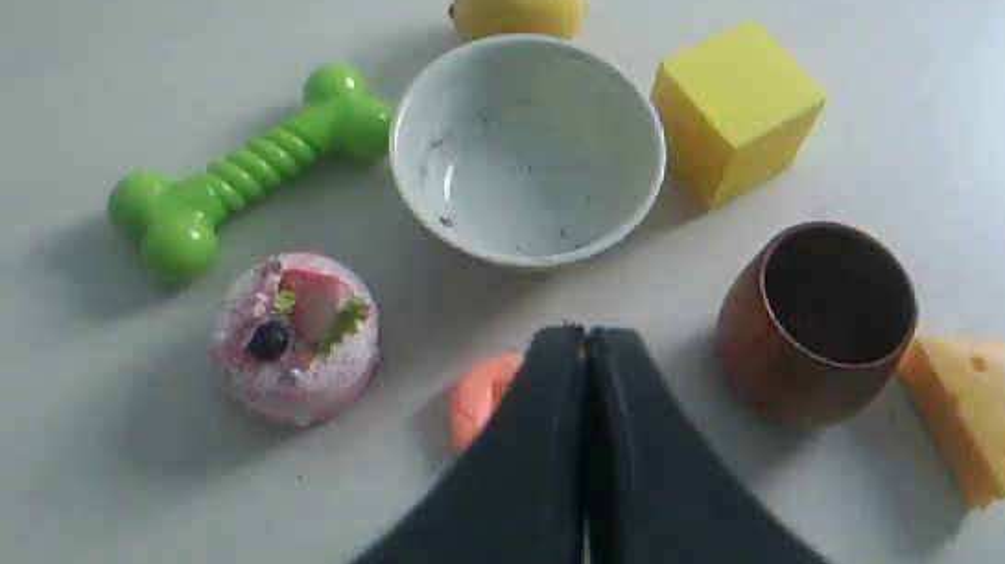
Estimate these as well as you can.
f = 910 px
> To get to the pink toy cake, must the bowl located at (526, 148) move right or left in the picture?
Left.
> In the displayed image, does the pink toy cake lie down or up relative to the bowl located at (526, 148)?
Down.
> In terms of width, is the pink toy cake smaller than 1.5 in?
No.
